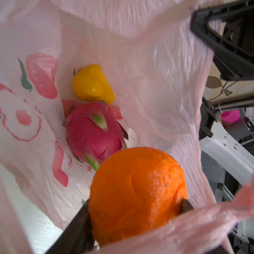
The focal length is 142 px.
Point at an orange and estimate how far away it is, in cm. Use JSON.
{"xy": [137, 198], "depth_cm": 6.9}
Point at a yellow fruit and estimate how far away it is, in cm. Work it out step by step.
Pixel: (92, 85)
Edges: (76, 96), (106, 80)
Apparent size = sqrt((106 - 76)^2 + (96 - 80)^2) = 34 px
Physical size: about 6.2 cm
Depth = focal length * physical size / apparent size = 142 * 6.2 / 34 = 25.9 cm
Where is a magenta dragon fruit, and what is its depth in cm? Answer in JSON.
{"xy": [93, 133], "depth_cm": 20.8}
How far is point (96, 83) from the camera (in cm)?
25.3
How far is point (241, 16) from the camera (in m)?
0.13
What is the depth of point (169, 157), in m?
0.09
